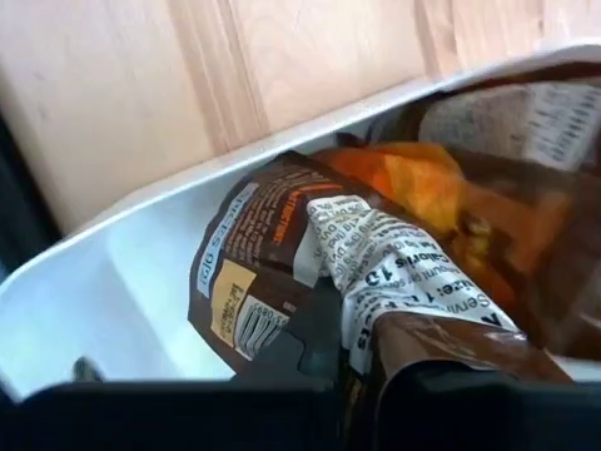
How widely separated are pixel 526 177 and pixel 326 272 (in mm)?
58

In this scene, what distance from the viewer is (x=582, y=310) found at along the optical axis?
90 millimetres

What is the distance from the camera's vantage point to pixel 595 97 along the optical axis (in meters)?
0.097

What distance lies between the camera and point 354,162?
0.125 metres

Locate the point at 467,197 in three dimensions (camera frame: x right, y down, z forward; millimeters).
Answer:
(46, -8, 111)

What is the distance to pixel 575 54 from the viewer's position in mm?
106

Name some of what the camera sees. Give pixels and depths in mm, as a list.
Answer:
- red-orange packets (513,214): 104 mm

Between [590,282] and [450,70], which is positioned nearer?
[590,282]

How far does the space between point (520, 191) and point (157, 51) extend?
143 millimetres

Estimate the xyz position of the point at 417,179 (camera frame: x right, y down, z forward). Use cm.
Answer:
(3.3, -1.3, 11.5)

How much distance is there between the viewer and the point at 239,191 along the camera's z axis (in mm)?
133

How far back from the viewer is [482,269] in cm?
10.6

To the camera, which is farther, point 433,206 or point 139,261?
point 139,261

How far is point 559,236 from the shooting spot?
3.81 inches

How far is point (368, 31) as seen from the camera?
176 mm

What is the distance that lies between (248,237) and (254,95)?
80 mm

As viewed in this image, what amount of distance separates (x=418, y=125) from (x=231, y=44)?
87mm

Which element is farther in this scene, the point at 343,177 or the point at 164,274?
the point at 164,274
